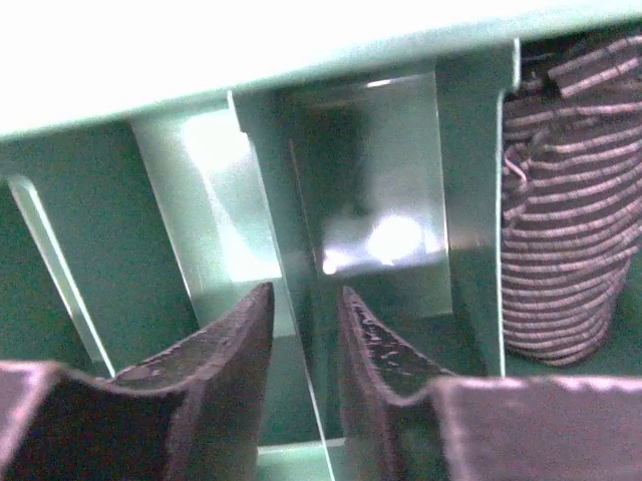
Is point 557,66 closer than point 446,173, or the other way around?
point 557,66

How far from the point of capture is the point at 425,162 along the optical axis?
0.175 meters

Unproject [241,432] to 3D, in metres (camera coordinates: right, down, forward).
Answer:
(-0.016, 0.039, 0.087)

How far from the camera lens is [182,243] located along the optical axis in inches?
7.56

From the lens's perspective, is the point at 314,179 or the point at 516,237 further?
the point at 314,179

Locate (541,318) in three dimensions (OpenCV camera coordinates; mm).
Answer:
(70, 25, 136)

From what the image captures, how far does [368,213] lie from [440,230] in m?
0.032

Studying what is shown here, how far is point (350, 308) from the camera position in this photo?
0.375ft

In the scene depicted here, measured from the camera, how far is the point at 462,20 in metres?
0.081

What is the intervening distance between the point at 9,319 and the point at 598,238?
0.210 m

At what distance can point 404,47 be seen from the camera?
0.084m

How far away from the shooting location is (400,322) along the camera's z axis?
0.203 meters

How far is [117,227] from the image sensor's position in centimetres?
15.1

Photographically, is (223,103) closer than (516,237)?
No

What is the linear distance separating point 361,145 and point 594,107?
86 mm

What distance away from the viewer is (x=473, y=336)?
157 millimetres

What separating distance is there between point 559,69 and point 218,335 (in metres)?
0.100

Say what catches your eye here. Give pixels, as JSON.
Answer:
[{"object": "divider", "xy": [259, 201]}]
